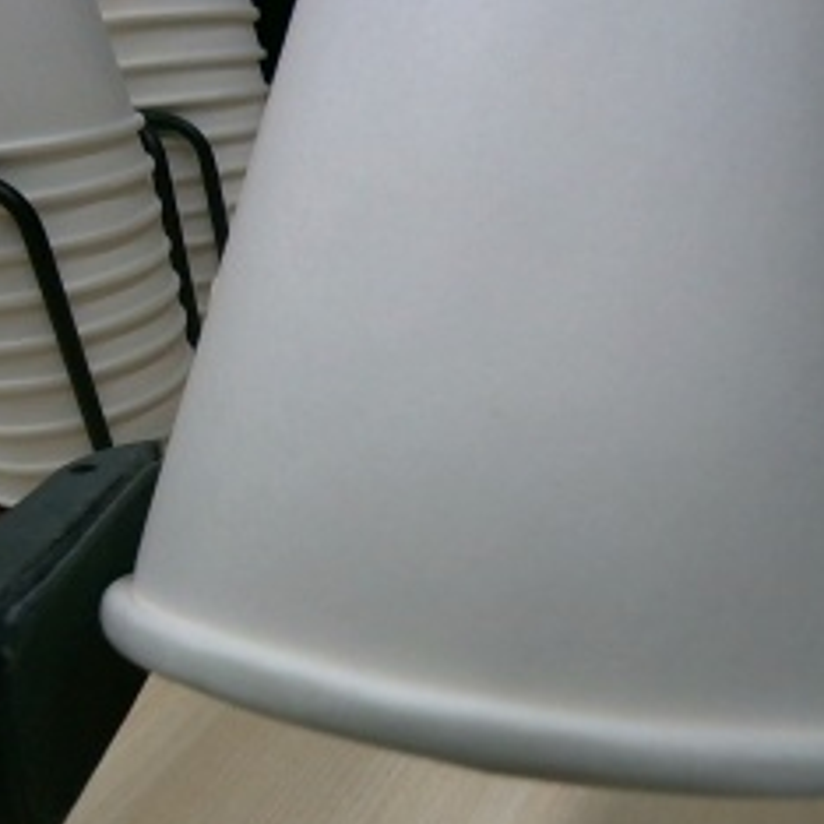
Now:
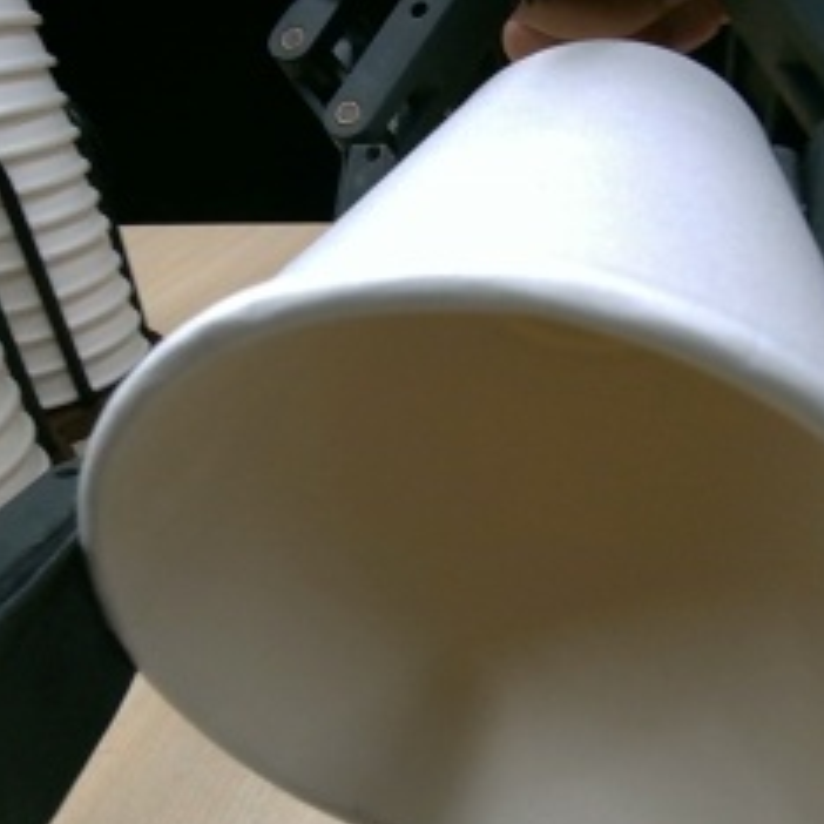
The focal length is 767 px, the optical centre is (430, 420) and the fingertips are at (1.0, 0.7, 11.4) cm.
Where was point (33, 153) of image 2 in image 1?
[235, 137]
